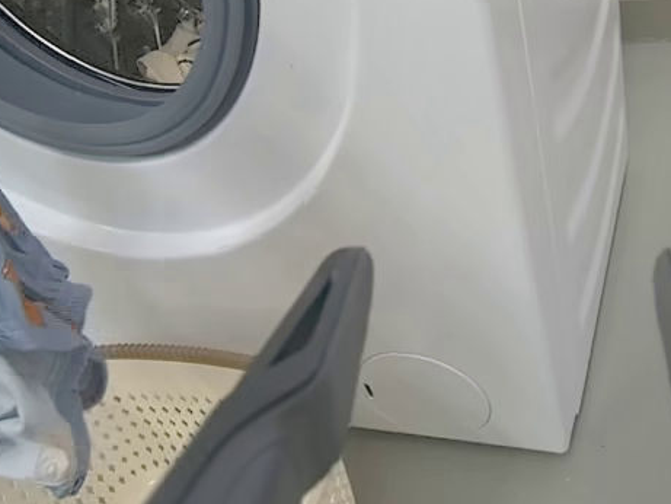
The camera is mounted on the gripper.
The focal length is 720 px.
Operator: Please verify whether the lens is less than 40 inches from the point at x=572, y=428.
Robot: yes
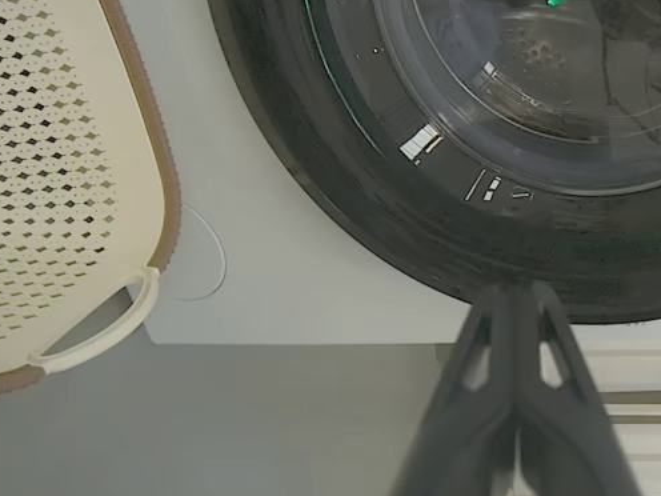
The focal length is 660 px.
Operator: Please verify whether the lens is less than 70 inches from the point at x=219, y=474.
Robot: yes
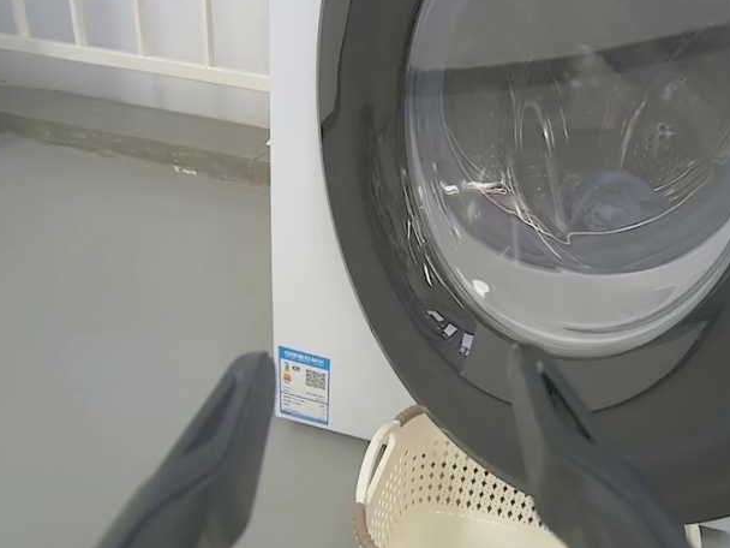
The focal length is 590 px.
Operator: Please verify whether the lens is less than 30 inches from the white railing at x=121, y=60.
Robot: no
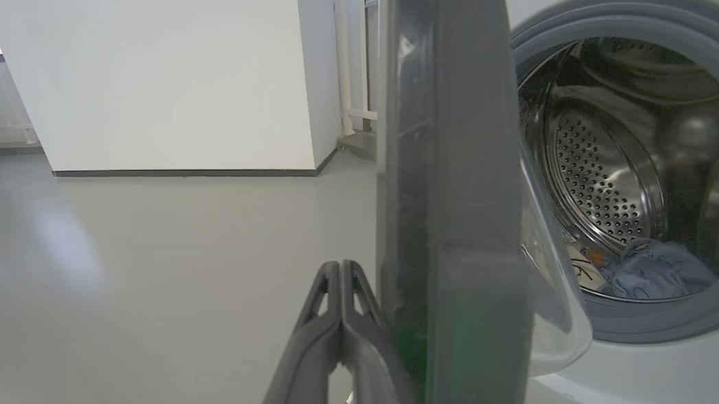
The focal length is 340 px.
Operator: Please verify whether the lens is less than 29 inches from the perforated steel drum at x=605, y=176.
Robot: yes
